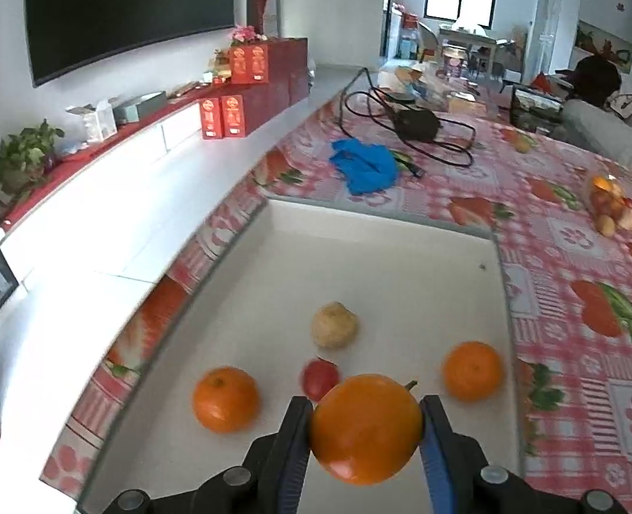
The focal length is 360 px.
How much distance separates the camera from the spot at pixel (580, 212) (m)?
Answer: 0.404 metres
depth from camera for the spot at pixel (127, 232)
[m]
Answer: 1.410 metres
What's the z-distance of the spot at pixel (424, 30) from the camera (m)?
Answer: 4.779 metres
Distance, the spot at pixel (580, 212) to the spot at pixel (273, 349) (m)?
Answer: 0.445 metres
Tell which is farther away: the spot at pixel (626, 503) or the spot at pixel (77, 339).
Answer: the spot at pixel (77, 339)
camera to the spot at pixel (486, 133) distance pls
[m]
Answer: 0.636 metres
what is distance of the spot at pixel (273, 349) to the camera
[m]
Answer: 0.234 metres
